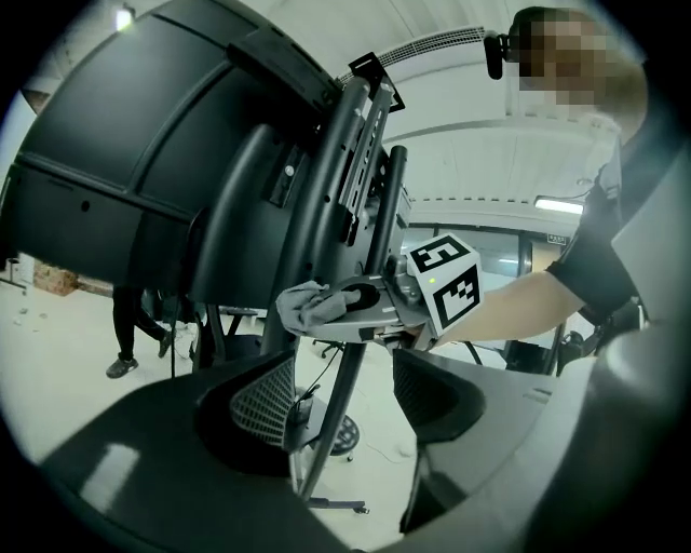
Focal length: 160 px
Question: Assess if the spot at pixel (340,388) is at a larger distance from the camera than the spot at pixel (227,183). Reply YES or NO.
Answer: YES

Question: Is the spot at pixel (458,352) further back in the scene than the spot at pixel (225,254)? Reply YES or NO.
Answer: YES

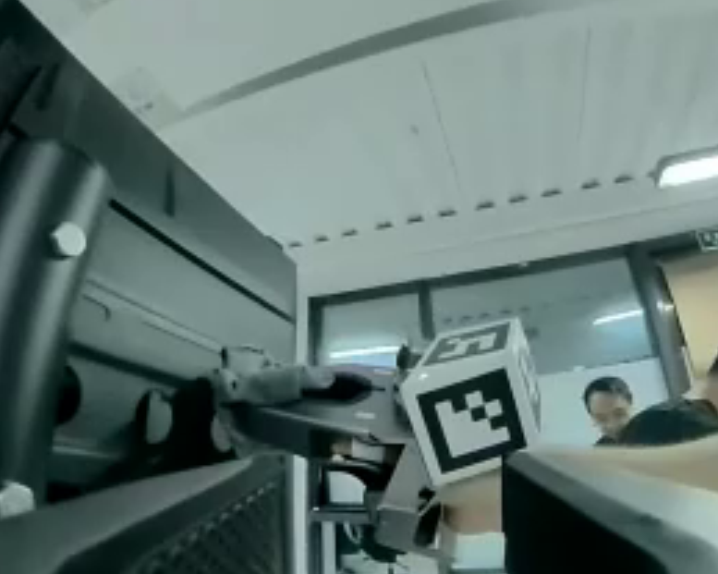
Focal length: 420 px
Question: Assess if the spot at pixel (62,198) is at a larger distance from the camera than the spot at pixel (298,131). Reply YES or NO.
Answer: NO

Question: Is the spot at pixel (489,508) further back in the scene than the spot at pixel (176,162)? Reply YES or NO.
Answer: NO

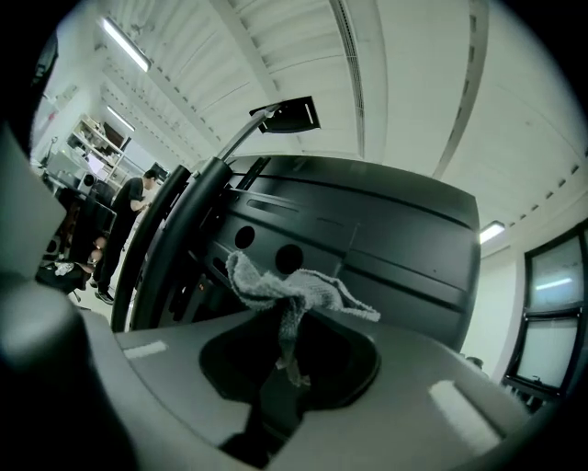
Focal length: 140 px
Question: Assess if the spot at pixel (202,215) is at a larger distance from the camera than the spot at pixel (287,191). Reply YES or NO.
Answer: NO

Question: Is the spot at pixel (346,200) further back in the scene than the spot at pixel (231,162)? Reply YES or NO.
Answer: NO

